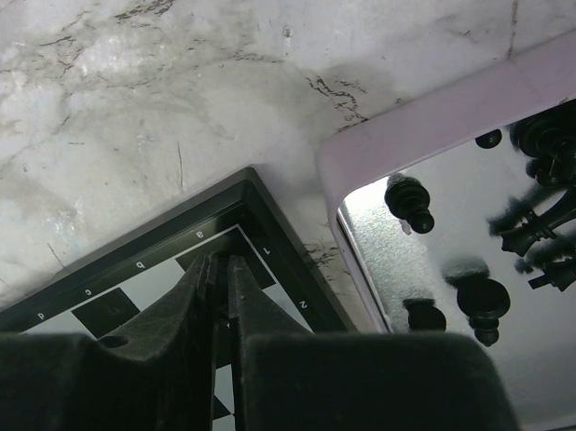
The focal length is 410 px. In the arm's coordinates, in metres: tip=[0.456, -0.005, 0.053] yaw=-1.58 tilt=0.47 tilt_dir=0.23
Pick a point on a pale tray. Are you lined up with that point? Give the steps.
Pale tray: pixel (436, 115)
Spot straight below the gripper: (229, 239)
Error right in the image ≈ 0.069 m
Error up in the image ≈ 0.054 m
Image right, in the arm's axes = (cos(yaw), sin(yaw)) = (cos(-1.58), sin(-1.58)) = (-0.009, -1.000)
Image up, in the arm's axes = (-sin(yaw), cos(yaw)) = (1.000, -0.009)
Move = error right × image right + error up × image up = 0.069 × (-0.009, -1.000) + 0.054 × (1.000, -0.009) = (0.053, -0.069) m
Goal = tip + move = (0.456, -0.005) + (0.053, -0.069) = (0.509, -0.074) m
Distance to move = √(0.053² + (-0.069)²) = 0.087 m
Lined up (within 0.02 m)? 0.087 ≥ 0.02, so no
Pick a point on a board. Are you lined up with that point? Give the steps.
Board: pixel (147, 273)
Spot straight below the gripper: (229, 239)
Error right in the image ≈ -0.036 m
Error up in the image ≈ -0.018 m
Image right, in the arm's axes = (cos(yaw), sin(yaw)) = (cos(-1.58), sin(-1.58)) = (-0.009, -1.000)
Image up, in the arm's axes = (-sin(yaw), cos(yaw)) = (1.000, -0.009)
Move = error right × image right + error up × image up = -0.036 × (-0.009, -1.000) + (-0.018) × (1.000, -0.009) = (-0.018, 0.036) m
Goal = tip + move = (0.456, -0.005) + (-0.018, 0.036) = (0.438, 0.031) m
Distance to move = √((-0.018)² + 0.036²) = 0.040 m
Lined up (within 0.02 m)? 0.040 ≥ 0.02, so no
